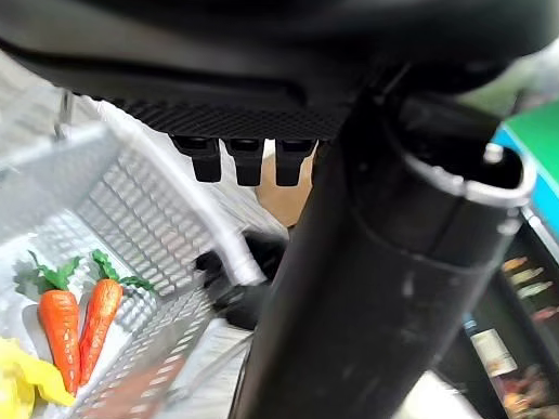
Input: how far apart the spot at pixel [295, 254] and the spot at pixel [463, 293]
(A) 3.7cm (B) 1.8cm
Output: (A)
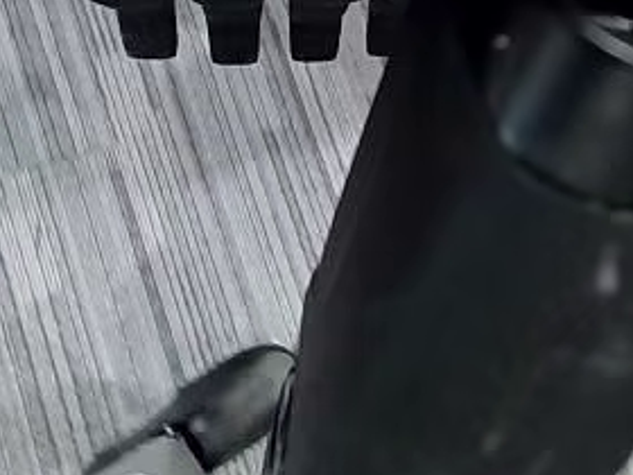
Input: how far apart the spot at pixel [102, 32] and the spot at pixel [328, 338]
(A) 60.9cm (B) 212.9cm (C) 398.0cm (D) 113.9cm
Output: (A)
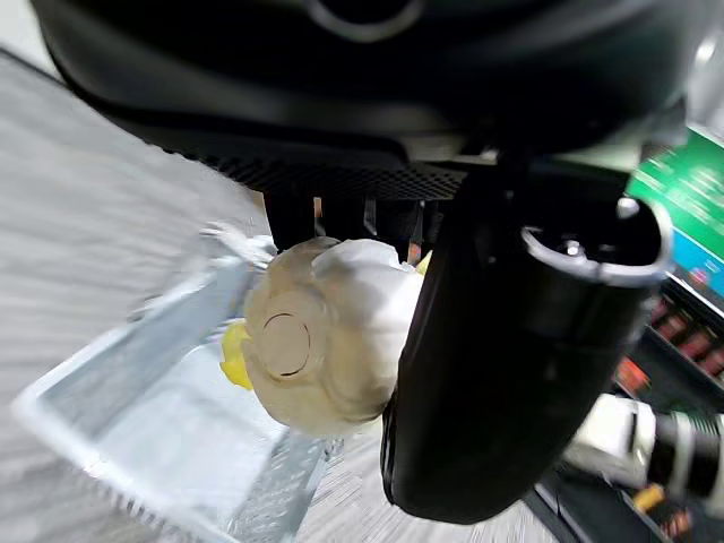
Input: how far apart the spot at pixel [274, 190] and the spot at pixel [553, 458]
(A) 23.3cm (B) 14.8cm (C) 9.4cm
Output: (C)
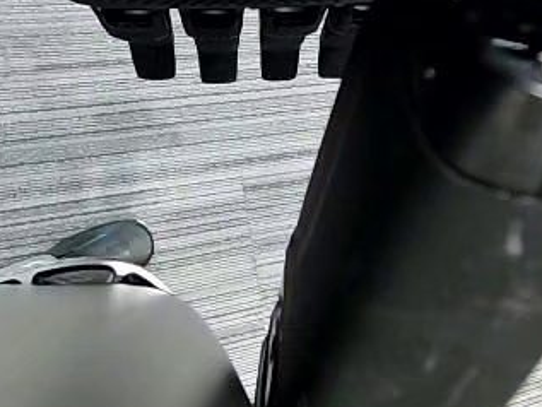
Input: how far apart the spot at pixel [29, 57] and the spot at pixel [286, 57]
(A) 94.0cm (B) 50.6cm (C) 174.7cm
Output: (B)
